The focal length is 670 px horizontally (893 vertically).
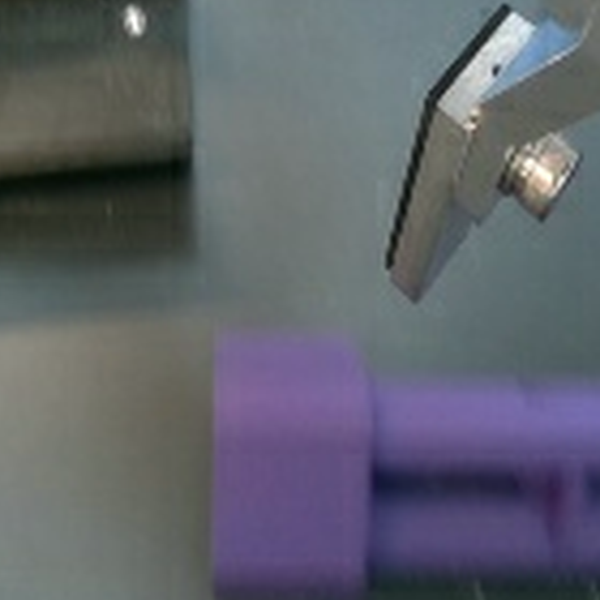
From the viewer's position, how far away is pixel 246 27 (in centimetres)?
29.3

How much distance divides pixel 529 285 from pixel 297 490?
0.120 meters

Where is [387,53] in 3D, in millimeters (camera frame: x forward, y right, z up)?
(291, 38, 81)

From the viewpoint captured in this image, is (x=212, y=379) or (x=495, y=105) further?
(x=212, y=379)

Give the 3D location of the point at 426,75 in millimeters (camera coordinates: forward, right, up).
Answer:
(287, 54, 72)

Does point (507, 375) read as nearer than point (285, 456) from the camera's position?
No

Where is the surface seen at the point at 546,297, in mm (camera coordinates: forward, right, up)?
(249, 87, 1)

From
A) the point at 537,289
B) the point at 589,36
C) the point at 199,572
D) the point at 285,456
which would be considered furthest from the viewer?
the point at 537,289

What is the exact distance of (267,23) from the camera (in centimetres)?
29.5

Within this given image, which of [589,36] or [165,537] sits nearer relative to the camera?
[589,36]

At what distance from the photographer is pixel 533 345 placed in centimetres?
24.2

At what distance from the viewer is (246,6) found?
0.299m

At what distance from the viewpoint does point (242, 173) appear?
10.33 inches

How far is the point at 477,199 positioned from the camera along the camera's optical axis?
11.3 cm

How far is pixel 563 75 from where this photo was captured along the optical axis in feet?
0.313

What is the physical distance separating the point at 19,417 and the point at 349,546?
0.114 meters

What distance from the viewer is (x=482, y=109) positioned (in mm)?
106

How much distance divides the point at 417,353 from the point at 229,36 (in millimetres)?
135

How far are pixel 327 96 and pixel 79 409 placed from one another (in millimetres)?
139

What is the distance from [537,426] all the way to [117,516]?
0.124m

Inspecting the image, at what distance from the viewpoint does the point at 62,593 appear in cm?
19.9

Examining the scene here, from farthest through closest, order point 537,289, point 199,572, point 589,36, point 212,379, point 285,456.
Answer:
point 537,289, point 212,379, point 199,572, point 285,456, point 589,36

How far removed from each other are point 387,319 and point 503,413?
6.2 centimetres
